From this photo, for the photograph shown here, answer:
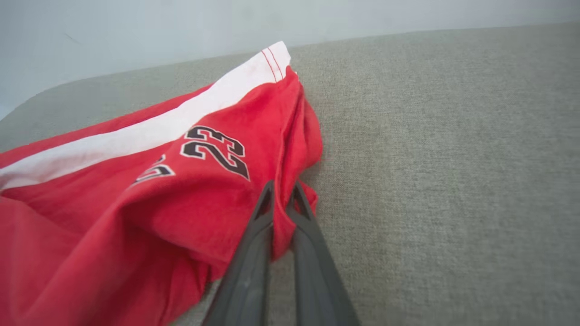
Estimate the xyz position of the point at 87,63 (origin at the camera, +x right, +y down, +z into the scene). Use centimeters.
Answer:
(-40.2, -19.6, 42.2)

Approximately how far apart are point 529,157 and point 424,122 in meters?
0.063

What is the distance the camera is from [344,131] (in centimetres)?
15.6

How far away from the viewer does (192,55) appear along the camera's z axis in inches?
15.63

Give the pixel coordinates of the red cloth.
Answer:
(136, 203)

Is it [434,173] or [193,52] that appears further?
[193,52]

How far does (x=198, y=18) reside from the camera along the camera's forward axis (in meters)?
0.348

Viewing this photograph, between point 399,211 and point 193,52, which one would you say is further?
point 193,52

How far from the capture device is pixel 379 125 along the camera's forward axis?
0.157m

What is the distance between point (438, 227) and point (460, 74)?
0.504ft

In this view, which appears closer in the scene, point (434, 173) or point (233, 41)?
point (434, 173)

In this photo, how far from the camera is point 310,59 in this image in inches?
9.27

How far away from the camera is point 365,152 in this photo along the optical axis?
5.62 inches

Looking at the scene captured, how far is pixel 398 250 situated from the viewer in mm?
106

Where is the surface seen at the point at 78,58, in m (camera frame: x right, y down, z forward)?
(-0.416, -0.204, 0.415)

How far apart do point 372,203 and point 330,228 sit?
27 millimetres

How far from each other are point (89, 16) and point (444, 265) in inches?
22.19

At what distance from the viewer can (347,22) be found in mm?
336
